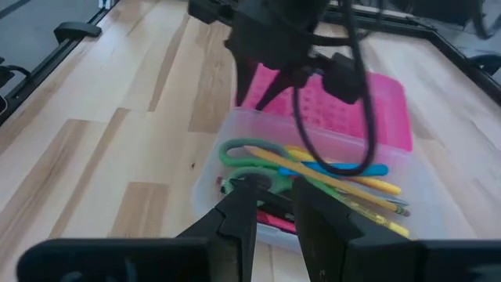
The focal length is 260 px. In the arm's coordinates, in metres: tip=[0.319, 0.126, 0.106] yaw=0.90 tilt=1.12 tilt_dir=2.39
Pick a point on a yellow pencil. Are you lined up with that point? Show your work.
Yellow pencil: pixel (296, 167)
Going straight down, the gripper lands at: (237, 274)
Offset right in the picture ≈ 0.048 m
Offset up in the picture ≈ 0.087 m
Picture right, in the arm's axes = (cos(yaw), sin(yaw)) = (cos(0.90), sin(0.90)) = (0.622, 0.783)
Picture up, in the arm's axes = (-sin(yaw), cos(yaw)) = (-0.783, 0.622)
Move = offset right × picture right + offset up × picture up = 0.048 × (0.622, 0.783) + 0.087 × (-0.783, 0.622) = (-0.038, 0.092) m
Goal = tip + move = (0.319, 0.126) + (-0.038, 0.092) = (0.281, 0.218) m
Distance to move = √((-0.038)² + 0.092²) = 0.100 m
Lined up (within 0.02 m)? 0.100 ≥ 0.02, so no
